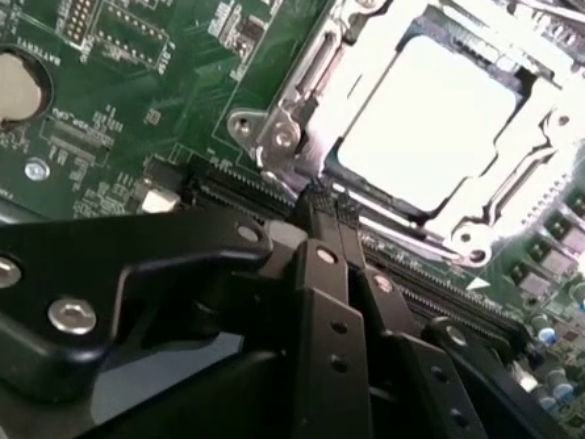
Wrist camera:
how far is the cpu cover at 312,86 from the surface at 558,42 in real life
(in mm) Return JSON.
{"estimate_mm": 71}

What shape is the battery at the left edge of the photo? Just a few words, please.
Round, like a coin

From where the camera sits, does the surface at 69,304 lie nearer than the cpu cover at 312,86? Return JSON.
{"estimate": true}

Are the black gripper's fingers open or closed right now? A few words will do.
Closed, or nearly so

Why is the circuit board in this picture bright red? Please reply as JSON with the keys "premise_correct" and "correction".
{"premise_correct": false, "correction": "The circuit board is green, not red."}

